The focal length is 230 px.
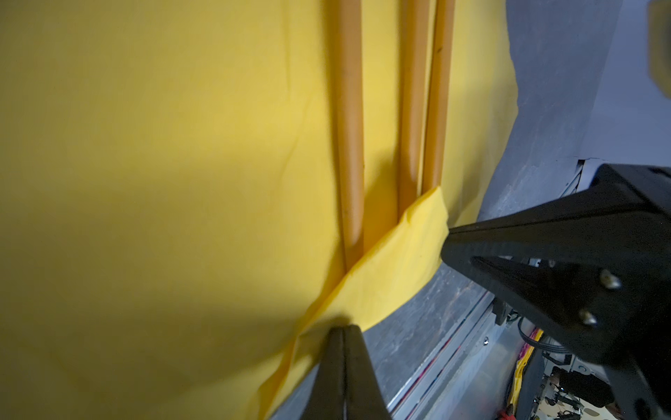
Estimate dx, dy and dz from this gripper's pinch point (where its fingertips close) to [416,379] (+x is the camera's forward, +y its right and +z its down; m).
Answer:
(0.076, 0.056, 0.065)

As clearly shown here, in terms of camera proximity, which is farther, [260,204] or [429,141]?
[429,141]

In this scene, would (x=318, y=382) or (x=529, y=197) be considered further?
(x=529, y=197)

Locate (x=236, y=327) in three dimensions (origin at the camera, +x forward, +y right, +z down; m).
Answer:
(0.067, -0.029, 0.032)

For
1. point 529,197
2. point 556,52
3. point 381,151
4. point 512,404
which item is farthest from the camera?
point 512,404

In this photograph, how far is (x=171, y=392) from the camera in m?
0.060

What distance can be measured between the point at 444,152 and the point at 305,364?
10.2cm

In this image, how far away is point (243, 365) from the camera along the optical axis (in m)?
0.072

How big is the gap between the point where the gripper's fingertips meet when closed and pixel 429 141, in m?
0.087

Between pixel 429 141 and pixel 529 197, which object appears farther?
pixel 529 197

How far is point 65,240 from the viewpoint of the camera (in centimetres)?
4.3

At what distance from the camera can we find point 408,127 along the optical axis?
0.089 meters

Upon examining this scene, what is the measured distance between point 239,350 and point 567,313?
14.5cm

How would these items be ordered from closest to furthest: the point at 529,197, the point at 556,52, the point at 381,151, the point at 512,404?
the point at 381,151 < the point at 556,52 < the point at 529,197 < the point at 512,404

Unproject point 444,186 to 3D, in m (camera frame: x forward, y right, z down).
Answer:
(0.123, 0.055, -0.010)

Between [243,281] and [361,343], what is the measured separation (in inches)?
1.75

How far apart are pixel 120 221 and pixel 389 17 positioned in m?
0.086

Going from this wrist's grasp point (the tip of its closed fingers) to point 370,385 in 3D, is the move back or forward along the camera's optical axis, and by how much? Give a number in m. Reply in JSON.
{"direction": "back", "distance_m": 0.031}

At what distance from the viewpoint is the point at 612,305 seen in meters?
0.095

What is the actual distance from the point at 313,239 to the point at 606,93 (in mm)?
599

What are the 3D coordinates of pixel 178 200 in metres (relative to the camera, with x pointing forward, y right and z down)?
(0.051, -0.035, -0.001)

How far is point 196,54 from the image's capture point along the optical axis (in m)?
0.046

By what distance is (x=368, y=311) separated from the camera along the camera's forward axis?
99 millimetres

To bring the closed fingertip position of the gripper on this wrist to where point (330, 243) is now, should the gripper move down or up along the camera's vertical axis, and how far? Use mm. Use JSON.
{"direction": "up", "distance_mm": 39}

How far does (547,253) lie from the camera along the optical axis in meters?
0.102

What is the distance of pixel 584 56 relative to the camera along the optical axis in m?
0.263

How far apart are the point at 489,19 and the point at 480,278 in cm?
12.0
